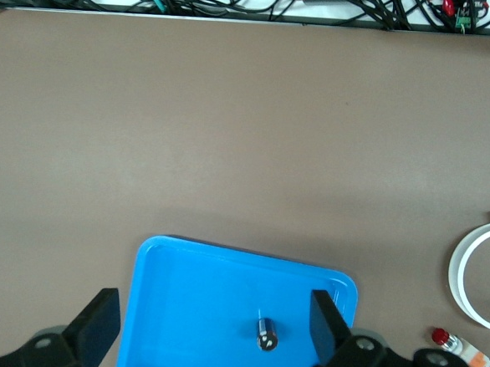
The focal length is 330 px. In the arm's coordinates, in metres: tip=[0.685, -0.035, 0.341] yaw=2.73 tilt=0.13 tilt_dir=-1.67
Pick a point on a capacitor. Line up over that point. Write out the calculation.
Capacitor: pixel (267, 338)
Spot straight below the gripper: (238, 231)
Offset right in the picture ≈ 0.040 m
Offset up in the picture ≈ -0.146 m
Picture right, in the arm's axes = (cos(yaw), sin(yaw)) = (cos(2.73), sin(2.73)) = (-0.916, 0.400)
Picture up, in the arm's axes = (-sin(yaw), cos(yaw)) = (-0.400, -0.916)
Move = offset right · picture right + offset up · picture up = 0.040 · (-0.916, 0.400) + (-0.146) · (-0.400, -0.916) = (0.022, 0.150) m
Goal = tip + move = (0.685, -0.035) + (0.022, 0.150) = (0.707, 0.115) m
Length of the move = √(0.022² + 0.150²) = 0.152 m
Already lined up (within 0.02 m)? 0.152 ≥ 0.02, so no
